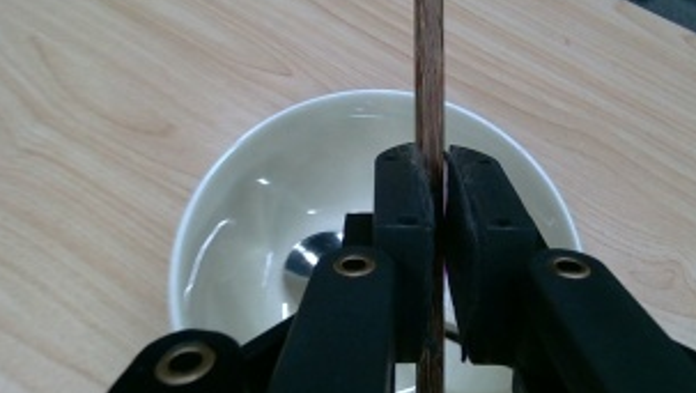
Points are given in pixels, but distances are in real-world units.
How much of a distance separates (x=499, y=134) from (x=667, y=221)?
126mm

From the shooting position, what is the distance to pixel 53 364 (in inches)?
7.90

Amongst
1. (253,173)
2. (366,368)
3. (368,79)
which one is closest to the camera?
(366,368)

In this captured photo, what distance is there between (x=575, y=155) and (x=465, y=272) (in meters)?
0.193

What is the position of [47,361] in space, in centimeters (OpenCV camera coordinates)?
(-11.3, 6.2, 20.1)

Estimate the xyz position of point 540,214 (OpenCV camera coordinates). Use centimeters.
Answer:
(6.4, 0.6, 16.1)

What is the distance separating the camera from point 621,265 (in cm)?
22.0

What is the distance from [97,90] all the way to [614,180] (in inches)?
10.36

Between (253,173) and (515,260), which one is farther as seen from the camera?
(253,173)

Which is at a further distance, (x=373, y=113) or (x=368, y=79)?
(x=368, y=79)

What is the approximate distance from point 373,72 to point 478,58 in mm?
61

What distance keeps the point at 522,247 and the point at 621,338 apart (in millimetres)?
21

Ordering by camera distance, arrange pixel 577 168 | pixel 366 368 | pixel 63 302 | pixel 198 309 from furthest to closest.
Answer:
pixel 577 168
pixel 63 302
pixel 198 309
pixel 366 368

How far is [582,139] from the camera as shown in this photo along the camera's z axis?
0.251 meters

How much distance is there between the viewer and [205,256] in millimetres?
157

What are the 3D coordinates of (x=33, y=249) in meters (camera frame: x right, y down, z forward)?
(-0.131, 0.022, 0.221)

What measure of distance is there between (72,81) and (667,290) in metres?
0.303

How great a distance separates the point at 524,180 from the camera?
6.48 inches

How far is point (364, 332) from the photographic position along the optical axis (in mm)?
60

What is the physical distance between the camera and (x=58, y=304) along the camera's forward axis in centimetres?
21.1

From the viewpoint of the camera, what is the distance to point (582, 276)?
67mm

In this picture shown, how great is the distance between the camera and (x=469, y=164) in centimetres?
9.7
